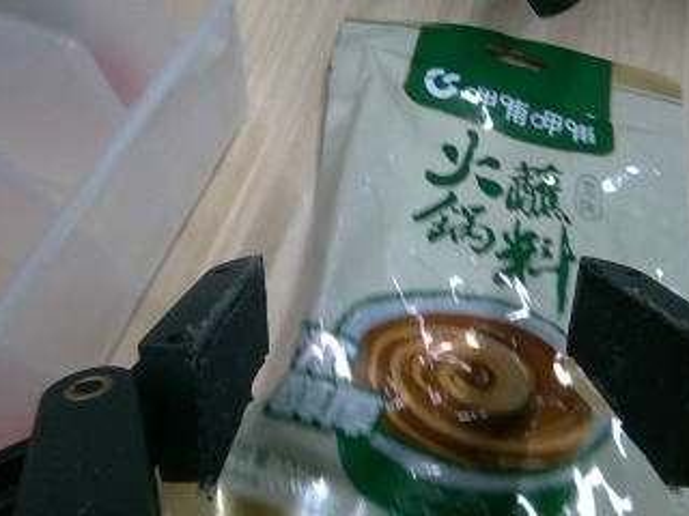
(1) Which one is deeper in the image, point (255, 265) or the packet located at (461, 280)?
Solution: packet located at (461, 280)
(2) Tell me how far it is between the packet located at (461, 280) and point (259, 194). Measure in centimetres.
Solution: 6.9
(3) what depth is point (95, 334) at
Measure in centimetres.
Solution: 11.5
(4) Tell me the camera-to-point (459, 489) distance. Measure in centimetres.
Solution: 10.0
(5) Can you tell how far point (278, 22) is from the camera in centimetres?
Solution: 18.6
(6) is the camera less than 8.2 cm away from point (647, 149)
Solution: No
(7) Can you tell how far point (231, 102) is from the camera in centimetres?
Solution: 14.0
